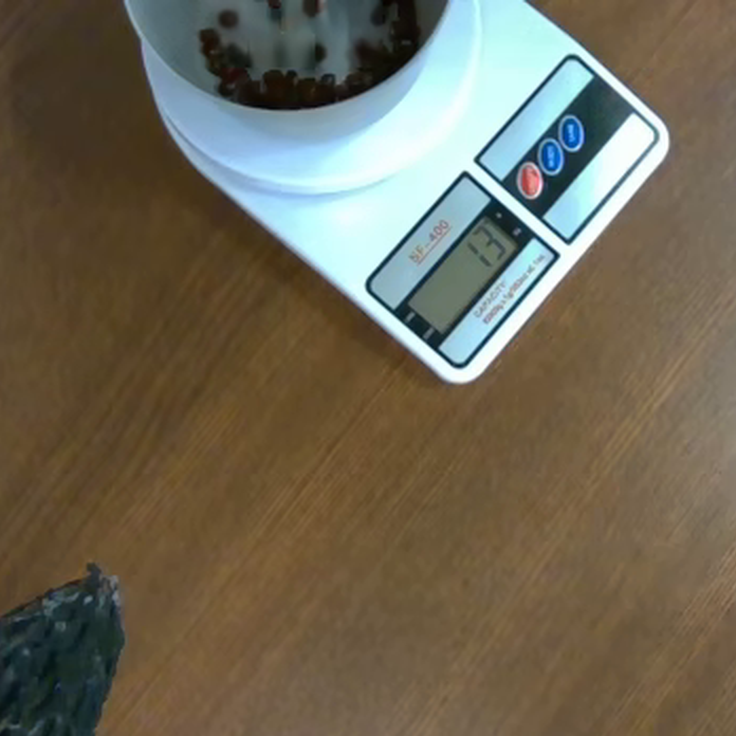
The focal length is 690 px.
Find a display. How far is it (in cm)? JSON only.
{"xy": [472, 265], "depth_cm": 29.7}
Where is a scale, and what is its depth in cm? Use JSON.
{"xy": [443, 208], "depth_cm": 29.6}
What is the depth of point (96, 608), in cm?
8.8
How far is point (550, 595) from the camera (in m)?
0.299
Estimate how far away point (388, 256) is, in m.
0.293
